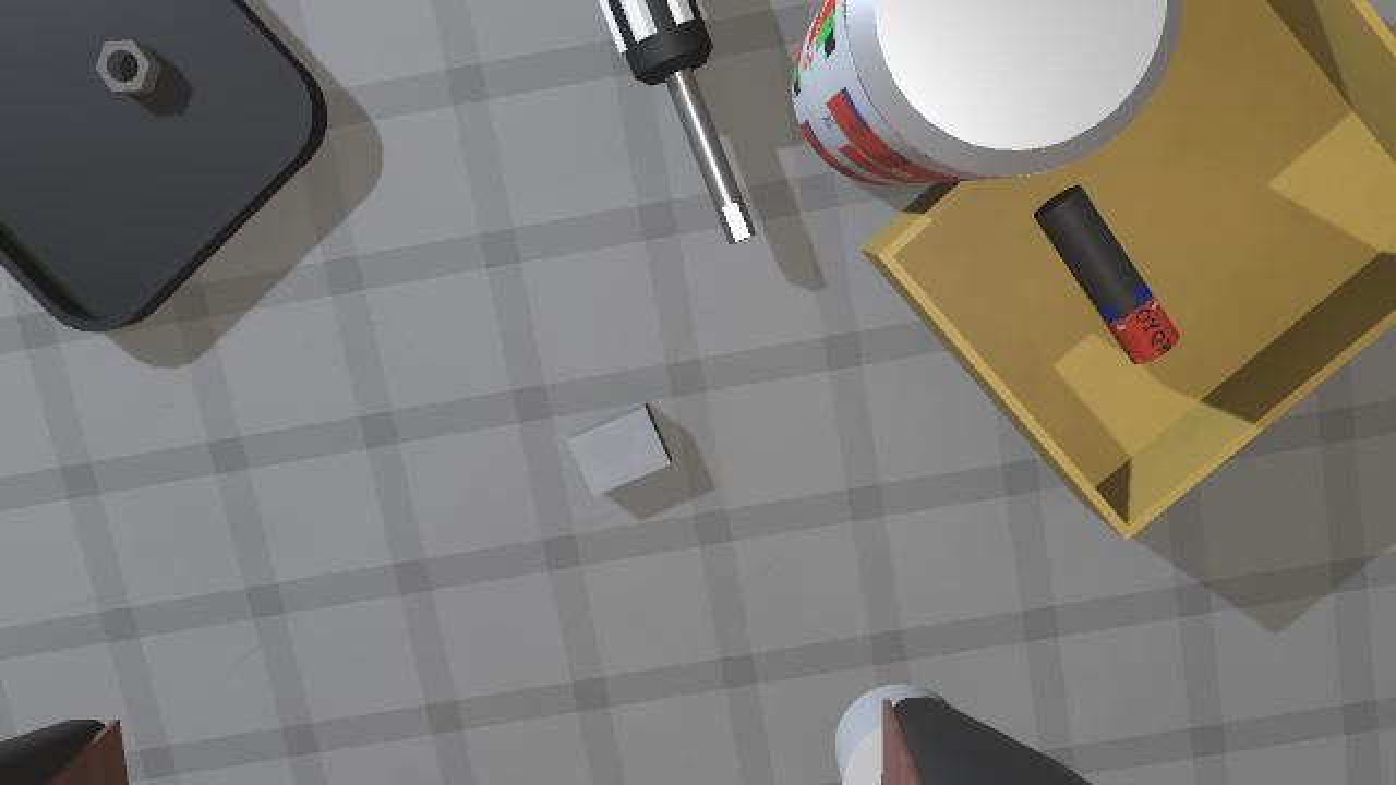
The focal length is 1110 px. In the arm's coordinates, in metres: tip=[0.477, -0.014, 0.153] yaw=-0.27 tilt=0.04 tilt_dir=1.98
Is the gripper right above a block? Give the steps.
Block: pixel (620, 450)
Where the gripper would land: (621, 454)
Error right in the picture ≈ 0.000 m
Error up in the picture ≈ 0.001 m
Picture right, in the arm's axes = (cos(yaw), sin(yaw)) = (cos(-0.27), sin(-0.27)) = (0.964, -0.267)
Picture up, in the arm's axes = (-sin(yaw), cos(yaw)) = (0.267, 0.964)
Move = error right * picture right + error up * picture up = 0.000 * (0.964, -0.267) + 0.001 * (0.267, 0.964) = (0.000, 0.001) m
Target = tip + move = (0.477, -0.014) + (0.000, 0.001) = (0.477, -0.013) m
Length of the move = sqrt(0.000^2 + 0.001^2) = 0.001 m
Lined up (within 0.02 m)? 0.001 < 0.02, so yes
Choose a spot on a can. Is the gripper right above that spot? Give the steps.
Can: pixel (976, 83)
Where the gripper would land: (621, 454)
Error right in the picture ≈ 0.069 m
Error up in the picture ≈ 0.087 m
Picture right, in the arm's axes = (cos(yaw), sin(yaw)) = (cos(-0.27), sin(-0.27)) = (0.964, -0.267)
Picture up, in the arm's axes = (-sin(yaw), cos(yaw)) = (0.267, 0.964)
Move = error right * picture right + error up * picture up = 0.069 * (0.964, -0.267) + 0.087 * (0.267, 0.964) = (0.090, 0.065) m
Target = tip + move = (0.477, -0.014) + (0.090, 0.065) = (0.567, 0.051) m
Length of the move = sqrt(0.090^2 + 0.065^2) = 0.111 m
Lined up (within 0.02 m)? 0.111 >= 0.02, so no
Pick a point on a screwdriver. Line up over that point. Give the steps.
Screwdriver: pixel (670, 59)
Where the gripper would land: (621, 454)
Error right in the picture ≈ 0.017 m
Error up in the picture ≈ 0.105 m
Picture right, in the arm's axes = (cos(yaw), sin(yaw)) = (cos(-0.27), sin(-0.27)) = (0.964, -0.267)
Picture up, in the arm's axes = (-sin(yaw), cos(yaw)) = (0.267, 0.964)
Move = error right * picture right + error up * picture up = 0.017 * (0.964, -0.267) + 0.105 * (0.267, 0.964) = (0.044, 0.097) m
Target = tip + move = (0.477, -0.014) + (0.044, 0.097) = (0.521, 0.083) m
Length of the move = sqrt(0.044^2 + 0.097^2) = 0.107 m
Lined up to begin with (within 0.02 m)? 0.107 >= 0.02, so no
